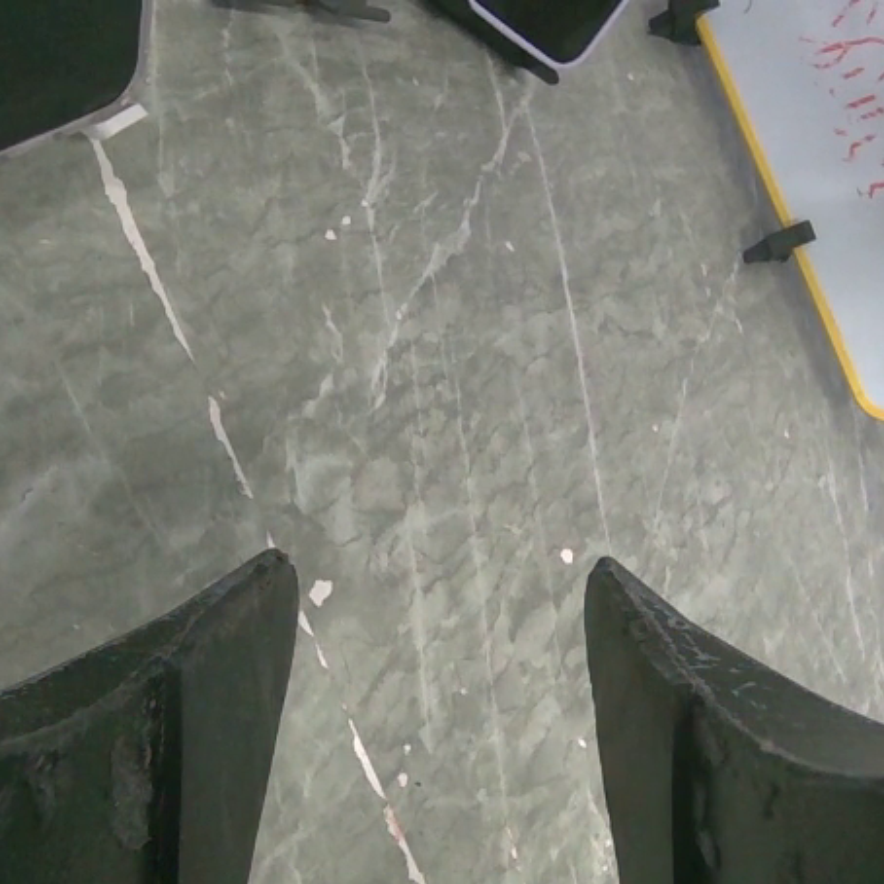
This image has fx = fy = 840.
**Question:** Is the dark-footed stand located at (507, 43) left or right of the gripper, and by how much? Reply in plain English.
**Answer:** 1.8 cm to the right.

